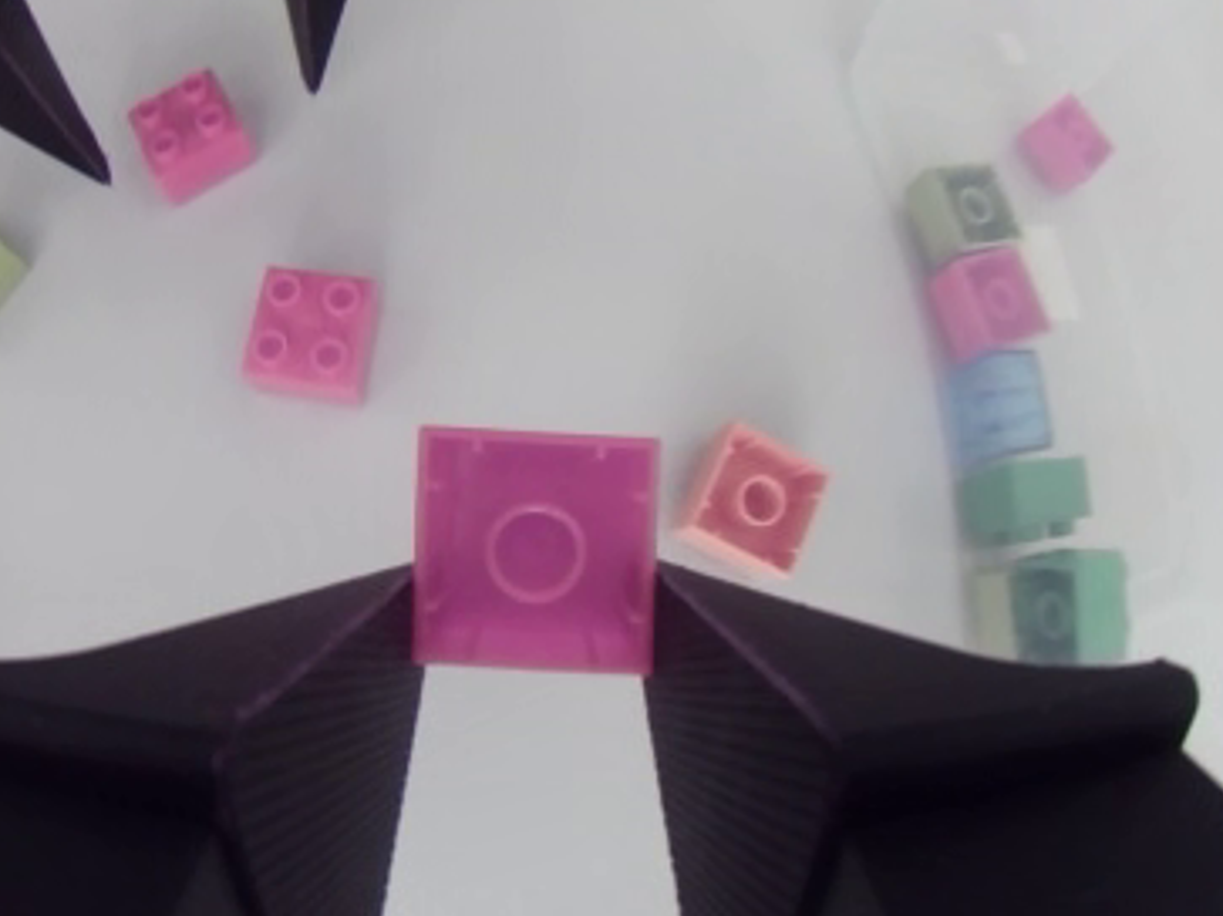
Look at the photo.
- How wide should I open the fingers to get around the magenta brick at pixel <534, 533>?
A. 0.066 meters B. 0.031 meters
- B.
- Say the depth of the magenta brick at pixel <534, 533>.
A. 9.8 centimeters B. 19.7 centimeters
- A.
